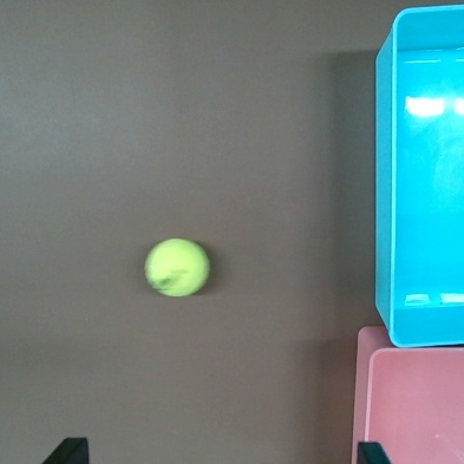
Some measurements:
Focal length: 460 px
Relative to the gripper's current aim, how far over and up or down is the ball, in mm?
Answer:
72 mm to the left / 40 mm up
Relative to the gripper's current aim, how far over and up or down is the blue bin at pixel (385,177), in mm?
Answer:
146 mm to the right / 134 mm up
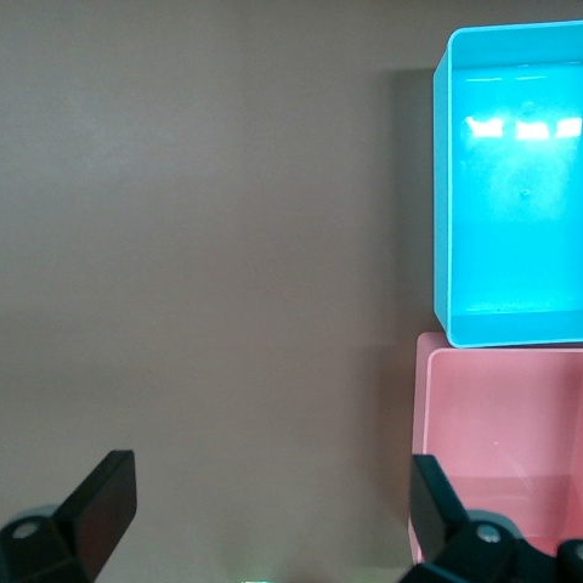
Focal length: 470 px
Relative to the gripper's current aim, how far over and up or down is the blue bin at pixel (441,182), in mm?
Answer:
164 mm to the right / 141 mm up
